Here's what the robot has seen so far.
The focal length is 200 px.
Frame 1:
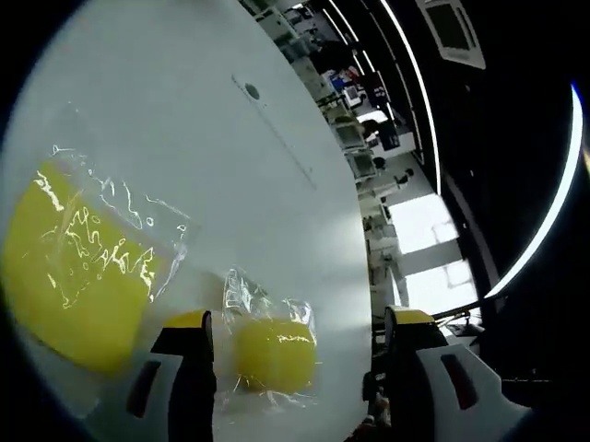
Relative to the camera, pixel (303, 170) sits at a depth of 394 mm.
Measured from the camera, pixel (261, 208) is 236 mm away.
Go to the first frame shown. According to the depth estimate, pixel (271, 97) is 366 mm from the camera.
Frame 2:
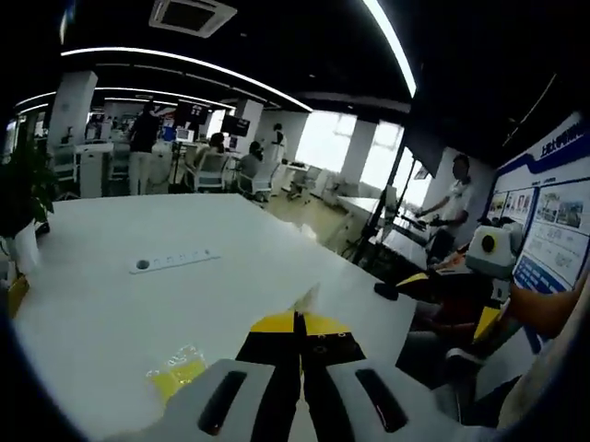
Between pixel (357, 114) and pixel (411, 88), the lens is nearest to pixel (411, 88).
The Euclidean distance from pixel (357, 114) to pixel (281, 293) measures 5393 mm.
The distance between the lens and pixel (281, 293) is 505 mm.
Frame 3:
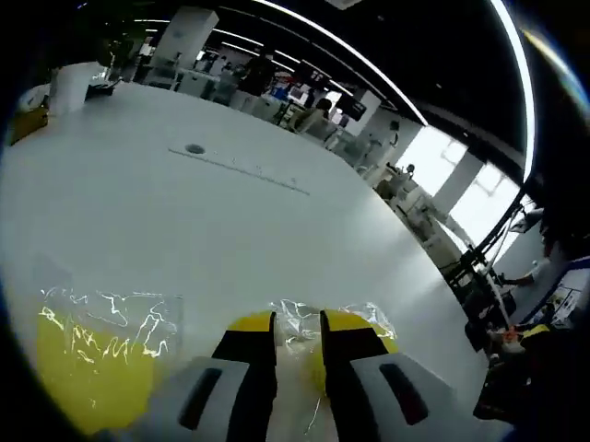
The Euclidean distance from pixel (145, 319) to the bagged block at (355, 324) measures 140 mm.
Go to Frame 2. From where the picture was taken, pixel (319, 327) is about 84 mm away.
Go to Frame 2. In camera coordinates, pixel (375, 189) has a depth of 4370 mm.
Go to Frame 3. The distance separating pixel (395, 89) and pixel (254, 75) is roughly 3504 mm.
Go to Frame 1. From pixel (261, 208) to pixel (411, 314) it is 197 mm.
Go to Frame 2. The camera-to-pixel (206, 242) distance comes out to 616 mm.
